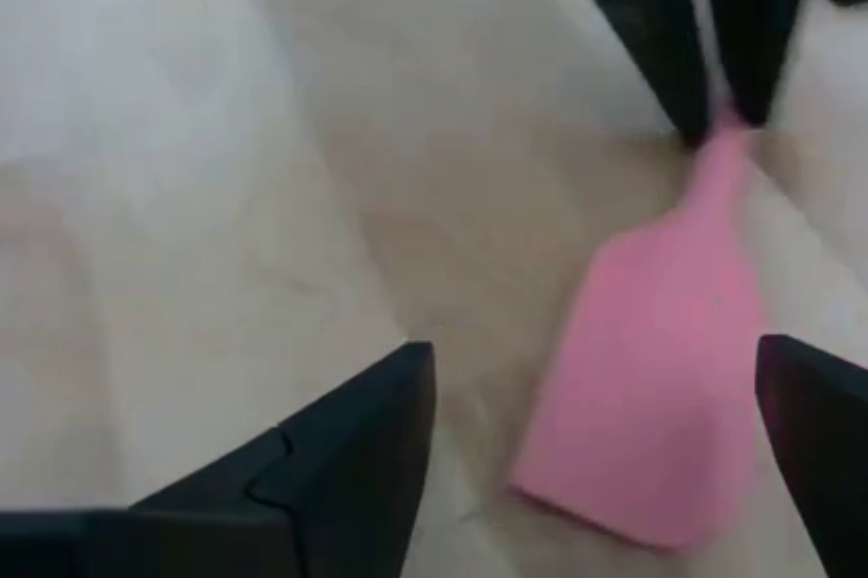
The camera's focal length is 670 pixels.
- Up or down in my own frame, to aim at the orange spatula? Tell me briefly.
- Camera frame says down.
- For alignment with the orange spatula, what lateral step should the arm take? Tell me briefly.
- Roughly 0.7 cm to the right for the orange spatula.
